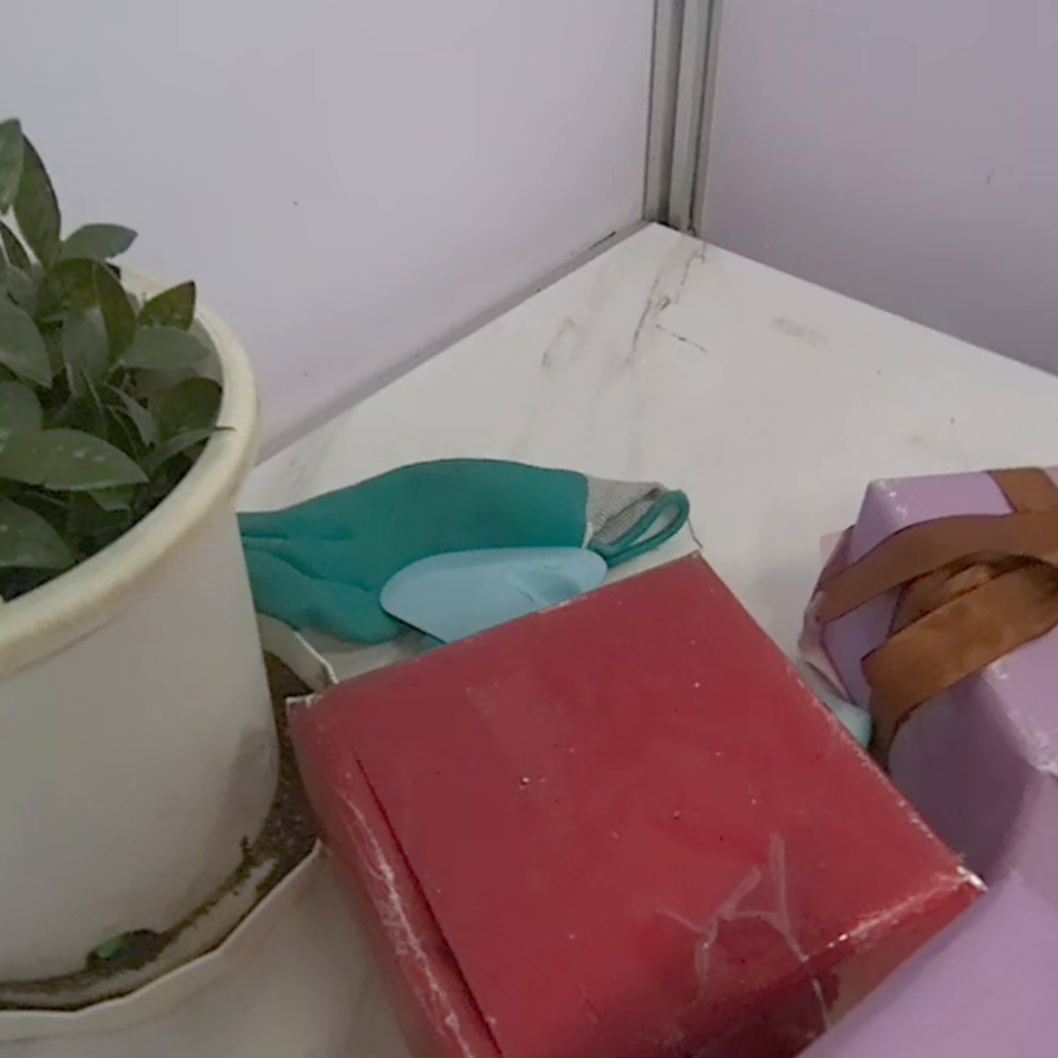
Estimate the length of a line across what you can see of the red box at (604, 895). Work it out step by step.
Physical size ≈ 13.5 cm
Edge pixels: (391, 989), (880, 774)
Size in pixels = sqrt((880 - 391)^2 + (989 - 774)^2) = 534 px
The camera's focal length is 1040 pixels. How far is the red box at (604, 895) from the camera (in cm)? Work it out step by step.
Depth = focal length * physical size / size in pixels = 1040 * 13.5 / 534 = 26.3 cm
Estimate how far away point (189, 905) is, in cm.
32.1
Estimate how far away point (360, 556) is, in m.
0.431
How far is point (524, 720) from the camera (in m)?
0.287
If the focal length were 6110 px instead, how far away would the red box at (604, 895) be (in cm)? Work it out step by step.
Depth = focal length * physical size / size in pixels = 6110 * 13.5 / 534 = 154.5 cm
